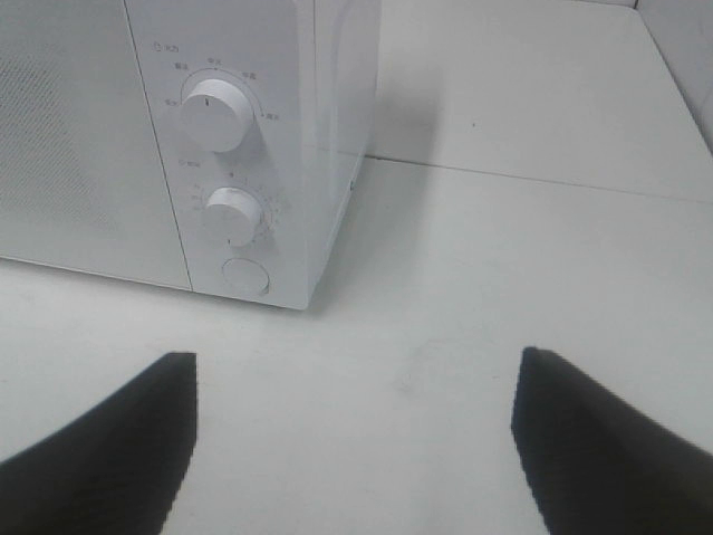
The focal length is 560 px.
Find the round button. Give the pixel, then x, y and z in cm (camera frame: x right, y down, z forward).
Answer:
(246, 276), at (-8.1, 0.6, 41.1)

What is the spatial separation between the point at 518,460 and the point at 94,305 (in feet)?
1.099

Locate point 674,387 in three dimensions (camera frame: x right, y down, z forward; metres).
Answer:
(0.231, 0.086, 0.412)

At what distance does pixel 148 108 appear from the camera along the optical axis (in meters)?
0.326

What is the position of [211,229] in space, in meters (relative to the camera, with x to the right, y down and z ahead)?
(-0.094, -0.025, 0.360)

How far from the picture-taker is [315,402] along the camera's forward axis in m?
0.390

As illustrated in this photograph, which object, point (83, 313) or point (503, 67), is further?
point (503, 67)

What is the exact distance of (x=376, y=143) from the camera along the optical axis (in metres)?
0.628

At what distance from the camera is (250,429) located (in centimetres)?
37.4

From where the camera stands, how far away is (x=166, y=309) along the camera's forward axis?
445 millimetres

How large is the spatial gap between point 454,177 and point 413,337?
22.6 cm

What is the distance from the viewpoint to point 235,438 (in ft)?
1.210

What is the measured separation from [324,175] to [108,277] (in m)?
0.210

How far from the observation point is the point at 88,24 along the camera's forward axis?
0.972ft

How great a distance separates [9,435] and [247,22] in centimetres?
29.8

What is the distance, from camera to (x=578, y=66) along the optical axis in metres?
0.789

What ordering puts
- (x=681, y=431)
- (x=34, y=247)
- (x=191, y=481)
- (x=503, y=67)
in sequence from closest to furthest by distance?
(x=191, y=481) → (x=681, y=431) → (x=34, y=247) → (x=503, y=67)

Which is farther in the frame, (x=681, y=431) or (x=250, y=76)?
(x=681, y=431)
